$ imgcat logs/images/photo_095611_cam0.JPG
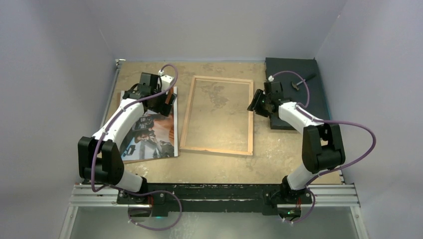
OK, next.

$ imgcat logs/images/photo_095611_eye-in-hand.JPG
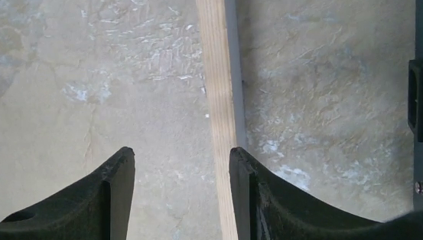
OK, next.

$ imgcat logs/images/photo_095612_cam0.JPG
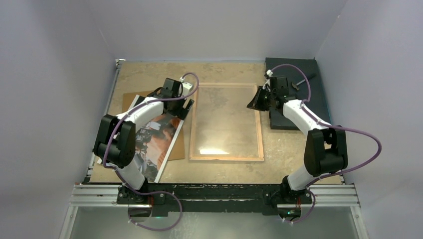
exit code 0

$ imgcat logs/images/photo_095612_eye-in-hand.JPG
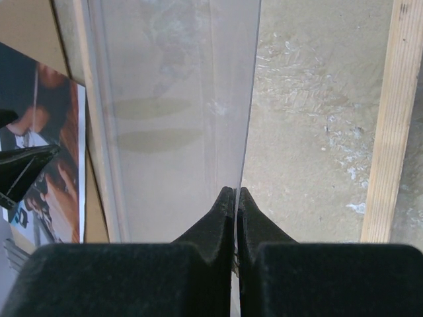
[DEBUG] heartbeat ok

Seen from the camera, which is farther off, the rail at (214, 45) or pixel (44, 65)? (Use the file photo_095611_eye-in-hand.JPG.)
Pixel (44, 65)

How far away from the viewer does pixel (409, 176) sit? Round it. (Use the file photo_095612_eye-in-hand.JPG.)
19cm

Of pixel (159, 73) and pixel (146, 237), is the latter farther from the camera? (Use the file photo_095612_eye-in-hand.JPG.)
Yes

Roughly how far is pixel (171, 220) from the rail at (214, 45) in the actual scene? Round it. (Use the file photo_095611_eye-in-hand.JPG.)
14cm

